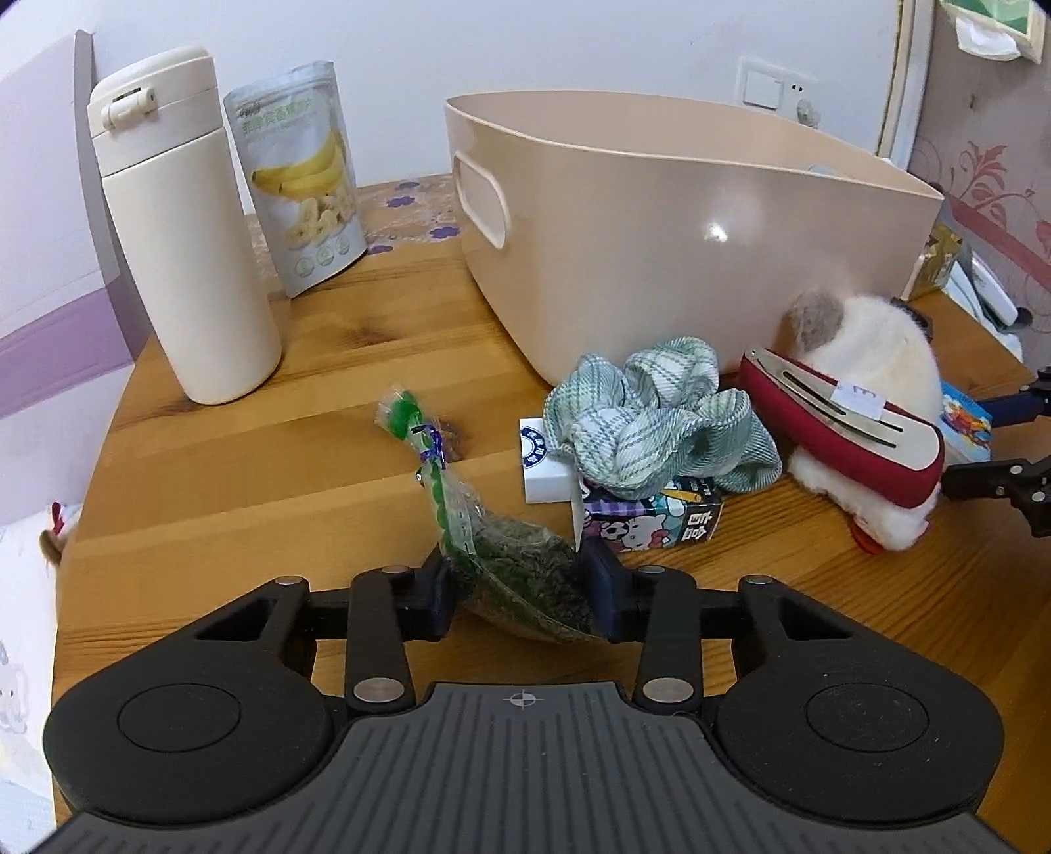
foreground pick, the banana chips pouch vs the grey-green scrunchie: The grey-green scrunchie
straight-line distance the beige plastic bin located at <622, 223> to the white fluffy toy located at <866, 342>: 0.15 m
distance from camera to the white fluffy toy: 0.20 m
depth to the beige plastic bin: 0.15 m
